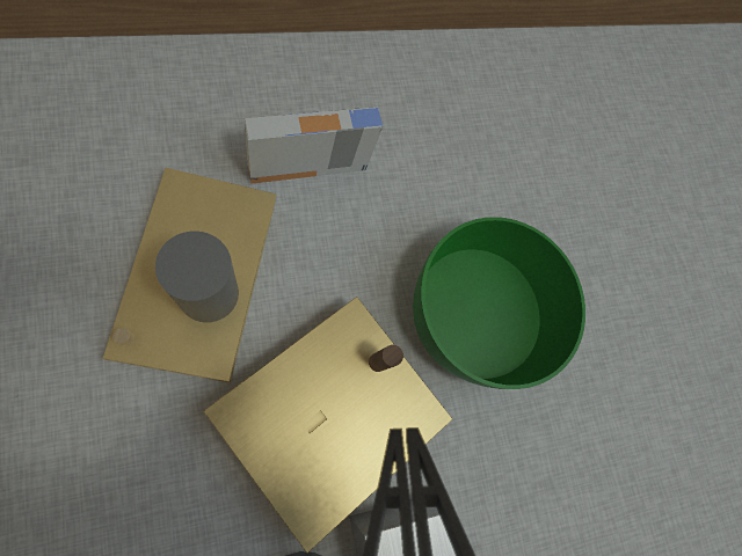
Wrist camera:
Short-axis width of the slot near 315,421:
0.007 metres
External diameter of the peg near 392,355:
0.013 metres
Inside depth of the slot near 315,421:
0.004 metres
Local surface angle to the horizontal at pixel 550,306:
77°
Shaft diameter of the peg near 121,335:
0.010 metres
